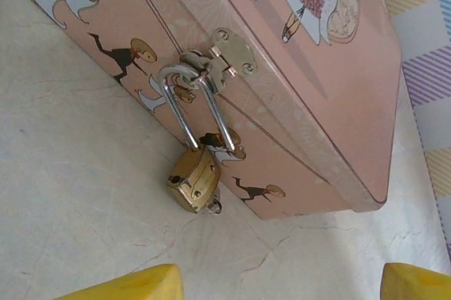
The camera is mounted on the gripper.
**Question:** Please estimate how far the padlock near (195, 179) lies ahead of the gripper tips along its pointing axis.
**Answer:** 9.0 cm.

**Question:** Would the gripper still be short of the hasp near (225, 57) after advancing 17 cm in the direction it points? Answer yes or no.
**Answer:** No.

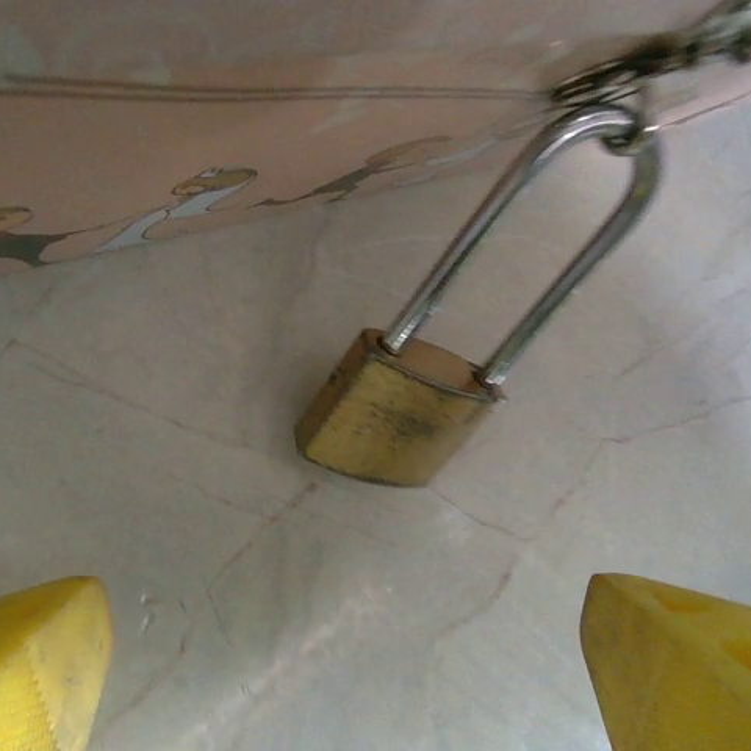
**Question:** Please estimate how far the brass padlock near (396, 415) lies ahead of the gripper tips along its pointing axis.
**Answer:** 2.3 cm.

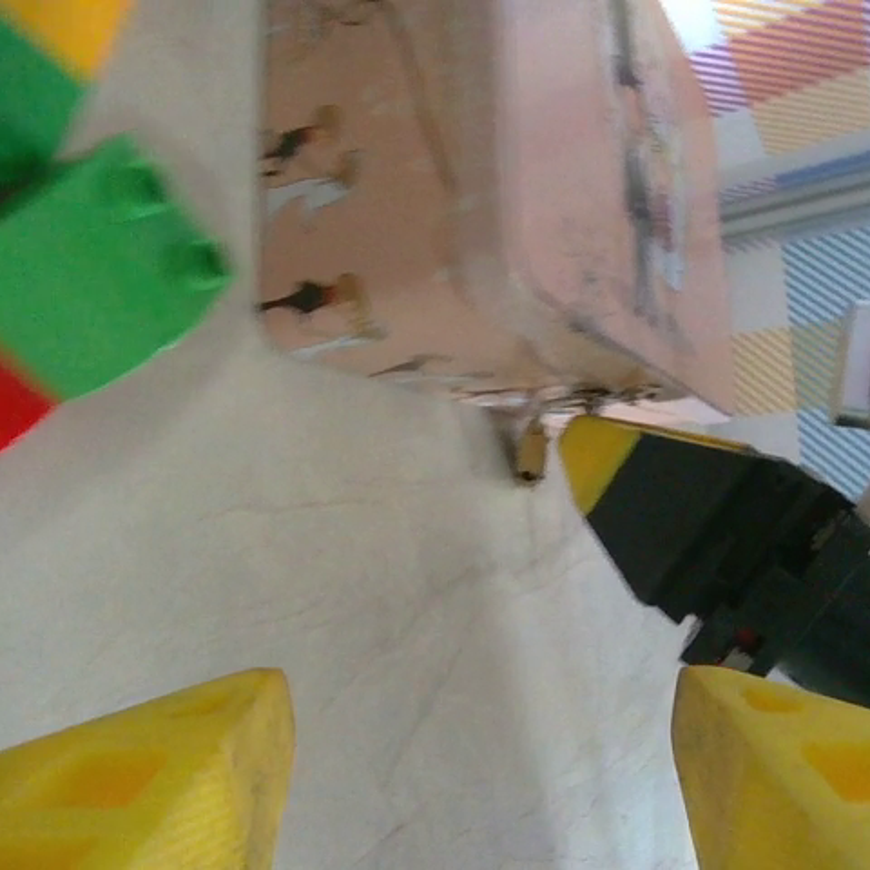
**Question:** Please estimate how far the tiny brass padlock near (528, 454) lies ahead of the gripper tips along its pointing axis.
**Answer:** 21.7 cm.

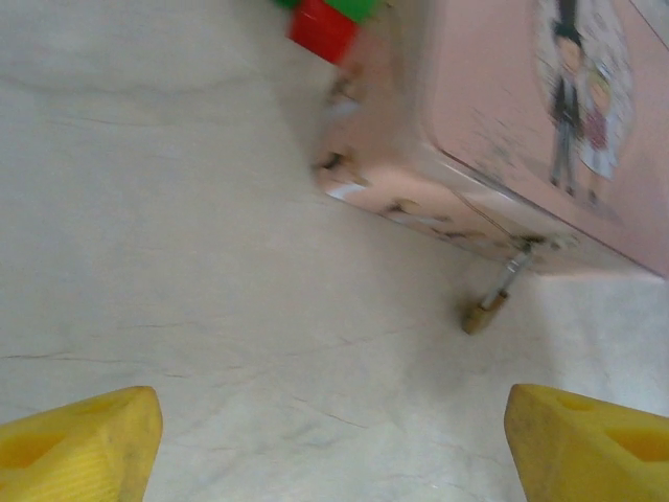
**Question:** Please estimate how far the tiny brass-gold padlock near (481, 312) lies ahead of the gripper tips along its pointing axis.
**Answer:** 15.3 cm.

